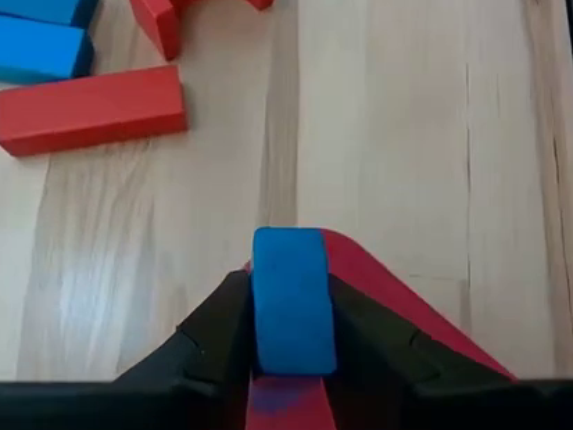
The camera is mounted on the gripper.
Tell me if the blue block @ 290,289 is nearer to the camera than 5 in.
Yes.
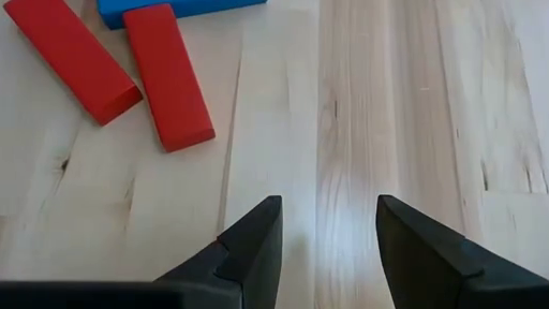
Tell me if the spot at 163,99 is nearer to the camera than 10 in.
Yes.
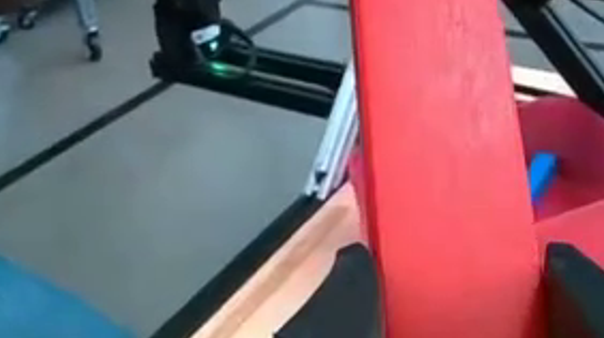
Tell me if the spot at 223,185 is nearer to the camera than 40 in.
No.
